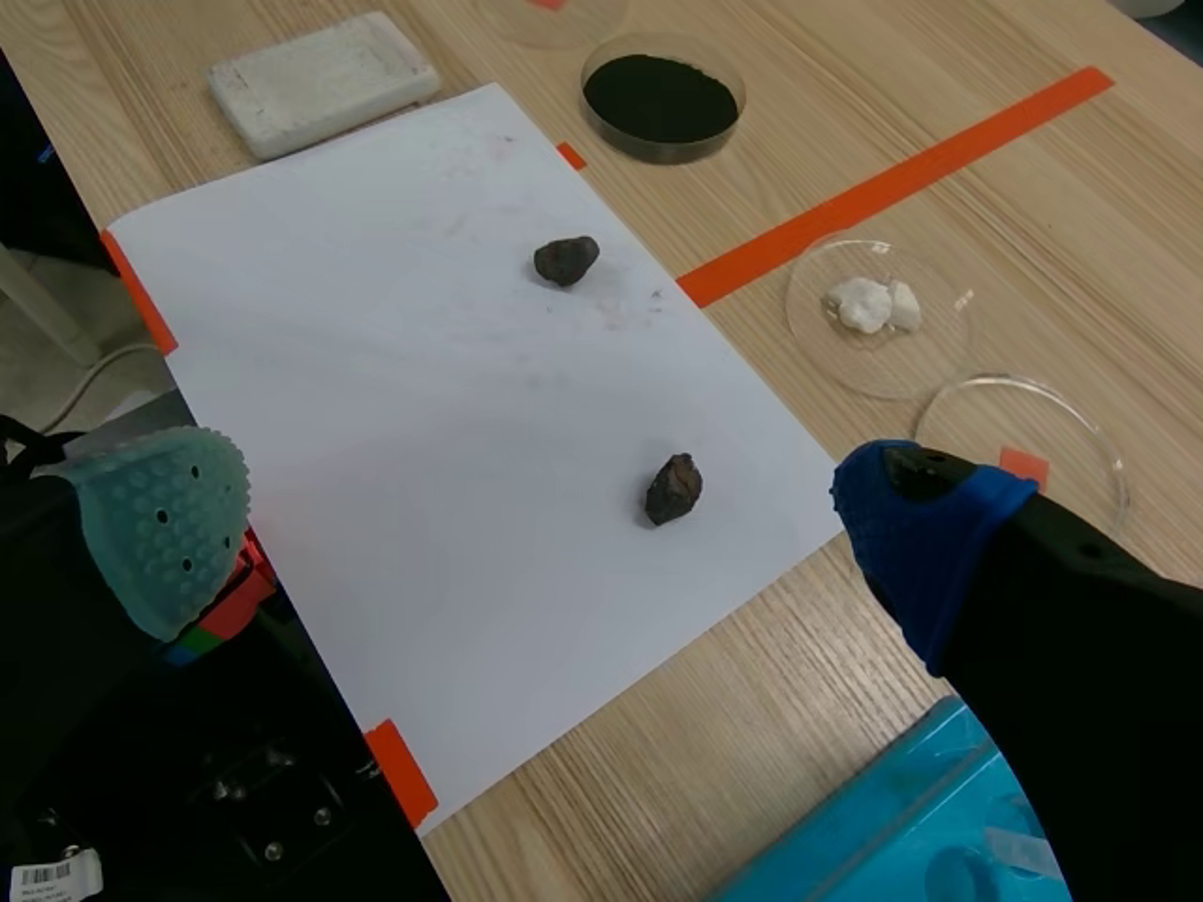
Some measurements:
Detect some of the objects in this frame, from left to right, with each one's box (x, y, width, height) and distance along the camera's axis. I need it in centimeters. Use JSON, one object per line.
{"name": "white paper sheet", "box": [111, 86, 727, 745], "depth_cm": 30.4}
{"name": "white rectangular block", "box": [207, 11, 233, 149], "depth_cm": 36.6}
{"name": "dark brown rock", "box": [534, 237, 66, 51], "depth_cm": 33.4}
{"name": "clear glass petri dish", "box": [581, 32, 165, 133], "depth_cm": 42.6}
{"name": "petri dish of black powder", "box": [583, 36, 161, 127], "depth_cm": 40.1}
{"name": "dark brown rock", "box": [645, 453, 58, 73], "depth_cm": 28.4}
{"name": "blue plastic container", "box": [714, 697, 356, 205], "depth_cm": 24.3}
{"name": "clear glass petri dish", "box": [786, 239, 188, 161], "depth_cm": 34.2}
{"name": "white chunk", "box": [825, 276, 66, 58], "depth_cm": 34.0}
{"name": "white chunk", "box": [889, 280, 32, 53], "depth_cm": 34.5}
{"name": "clear glass petri dish", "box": [914, 374, 218, 165], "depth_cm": 33.4}

